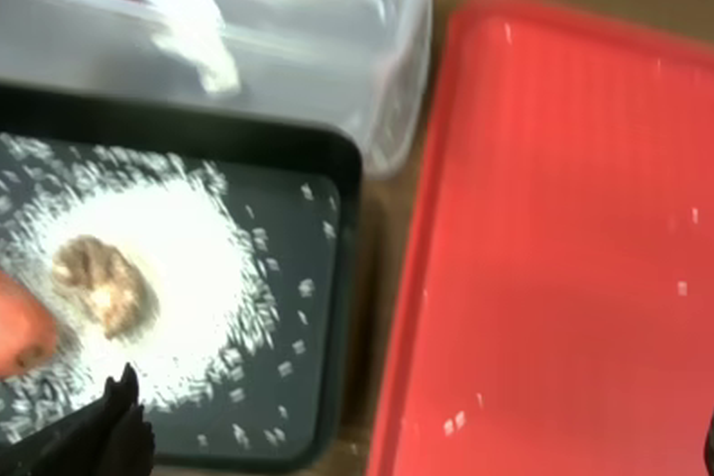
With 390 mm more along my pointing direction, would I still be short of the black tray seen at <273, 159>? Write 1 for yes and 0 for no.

0

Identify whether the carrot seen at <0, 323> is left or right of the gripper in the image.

Left

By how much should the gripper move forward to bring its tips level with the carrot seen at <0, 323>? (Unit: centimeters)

~13.6 cm

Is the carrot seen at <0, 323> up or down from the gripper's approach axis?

Down

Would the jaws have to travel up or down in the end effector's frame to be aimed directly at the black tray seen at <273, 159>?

Down

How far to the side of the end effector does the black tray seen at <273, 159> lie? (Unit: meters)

0.091 m left

